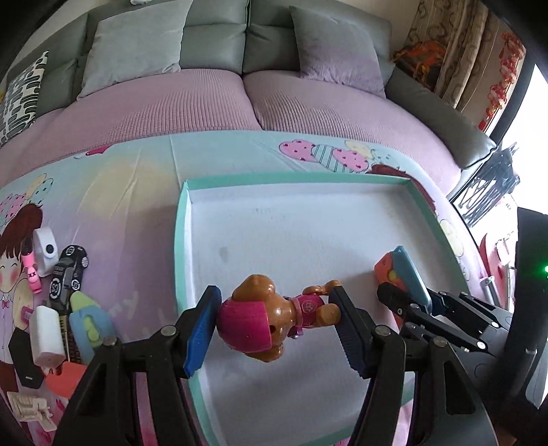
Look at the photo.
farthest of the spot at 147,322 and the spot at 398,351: The spot at 147,322.
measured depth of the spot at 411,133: 48.9 cm.
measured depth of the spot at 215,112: 35.3 cm.
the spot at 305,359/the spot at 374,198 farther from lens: The spot at 374,198.
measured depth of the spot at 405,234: 22.6 cm.
